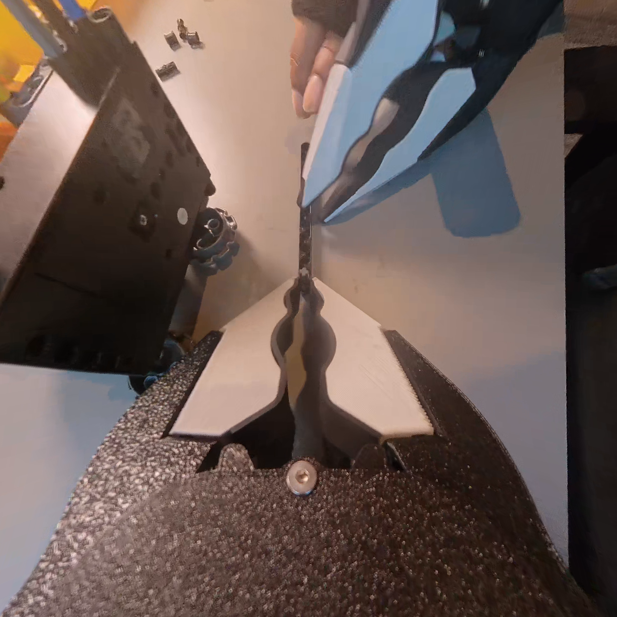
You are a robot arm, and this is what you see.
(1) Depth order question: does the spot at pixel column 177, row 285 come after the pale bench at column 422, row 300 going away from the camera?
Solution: no
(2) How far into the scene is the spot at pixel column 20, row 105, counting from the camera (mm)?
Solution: 83 millimetres
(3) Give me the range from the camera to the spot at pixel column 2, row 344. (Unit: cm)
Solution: 6.3 centimetres
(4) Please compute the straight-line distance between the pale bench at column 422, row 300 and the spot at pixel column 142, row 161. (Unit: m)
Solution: 0.148 metres
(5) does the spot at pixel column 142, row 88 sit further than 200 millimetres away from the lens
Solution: no
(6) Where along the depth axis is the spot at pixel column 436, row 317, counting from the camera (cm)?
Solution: 15.4 centimetres
